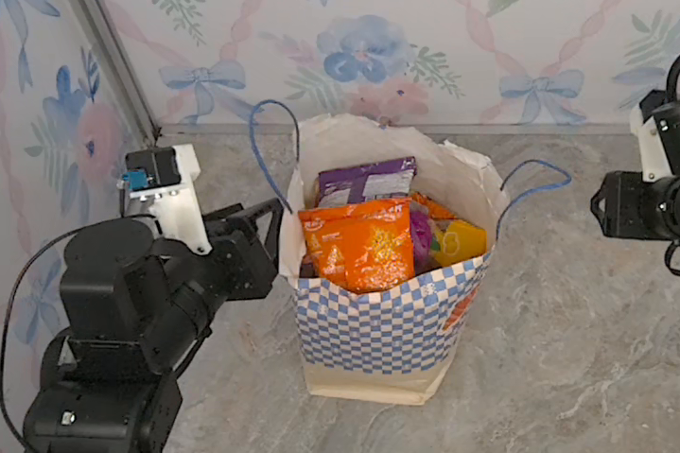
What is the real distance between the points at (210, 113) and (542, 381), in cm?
73.9
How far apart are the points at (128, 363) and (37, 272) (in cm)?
56.1
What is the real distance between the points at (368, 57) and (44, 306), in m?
0.599
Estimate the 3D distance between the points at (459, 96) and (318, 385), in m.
0.549
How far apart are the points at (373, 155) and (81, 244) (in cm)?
49.2
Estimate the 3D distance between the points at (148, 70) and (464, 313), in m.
0.714
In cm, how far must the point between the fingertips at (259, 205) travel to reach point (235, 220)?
8.5
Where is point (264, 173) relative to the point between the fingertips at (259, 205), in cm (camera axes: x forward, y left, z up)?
8.2, 1.7, 3.4
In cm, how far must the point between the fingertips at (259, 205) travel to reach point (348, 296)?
13.1
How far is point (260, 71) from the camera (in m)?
1.175
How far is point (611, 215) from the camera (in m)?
0.698
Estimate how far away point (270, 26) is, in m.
1.112
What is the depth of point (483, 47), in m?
1.144
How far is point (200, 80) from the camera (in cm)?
119.7
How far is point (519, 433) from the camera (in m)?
0.899
